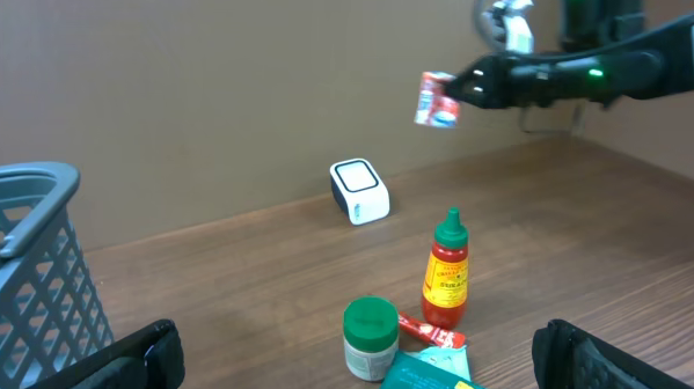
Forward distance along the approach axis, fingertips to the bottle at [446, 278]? 0.31 meters
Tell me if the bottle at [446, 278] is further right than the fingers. Yes
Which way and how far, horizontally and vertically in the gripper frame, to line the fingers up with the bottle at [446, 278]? Right by 0.10 meters, then down by 0.22 meters
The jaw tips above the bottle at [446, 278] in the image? No
